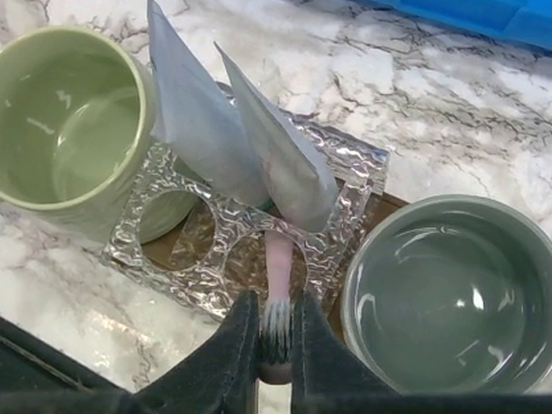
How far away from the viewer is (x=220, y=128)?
0.187m

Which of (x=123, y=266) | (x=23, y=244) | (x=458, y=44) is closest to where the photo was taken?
(x=123, y=266)

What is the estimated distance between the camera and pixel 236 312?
125mm

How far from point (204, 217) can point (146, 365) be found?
14.6cm

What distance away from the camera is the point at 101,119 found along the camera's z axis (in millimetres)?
334

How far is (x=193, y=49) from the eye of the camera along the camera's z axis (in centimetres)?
37.1

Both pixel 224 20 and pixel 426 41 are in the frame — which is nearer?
pixel 426 41

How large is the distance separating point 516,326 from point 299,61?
217 mm

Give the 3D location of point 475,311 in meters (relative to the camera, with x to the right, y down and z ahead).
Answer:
(0.110, 0.057, 0.277)

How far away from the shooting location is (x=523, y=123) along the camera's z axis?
1.058 feet

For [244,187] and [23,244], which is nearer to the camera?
[244,187]

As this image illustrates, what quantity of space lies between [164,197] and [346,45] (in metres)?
0.183

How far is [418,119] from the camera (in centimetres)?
33.5

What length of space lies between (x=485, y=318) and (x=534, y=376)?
0.082m

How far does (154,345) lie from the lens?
335 millimetres

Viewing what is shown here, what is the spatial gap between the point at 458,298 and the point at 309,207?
13.0 cm

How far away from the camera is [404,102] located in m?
0.339

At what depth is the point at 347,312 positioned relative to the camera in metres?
0.207

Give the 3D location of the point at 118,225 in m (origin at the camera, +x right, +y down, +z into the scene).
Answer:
(-0.072, 0.009, 0.241)

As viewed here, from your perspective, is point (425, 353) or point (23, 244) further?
point (23, 244)

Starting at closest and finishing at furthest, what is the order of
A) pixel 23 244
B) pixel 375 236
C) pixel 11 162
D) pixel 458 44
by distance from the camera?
pixel 375 236 < pixel 11 162 < pixel 458 44 < pixel 23 244

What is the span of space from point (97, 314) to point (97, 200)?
134 millimetres

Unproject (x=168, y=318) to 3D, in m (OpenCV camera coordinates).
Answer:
(-0.069, 0.072, 0.337)
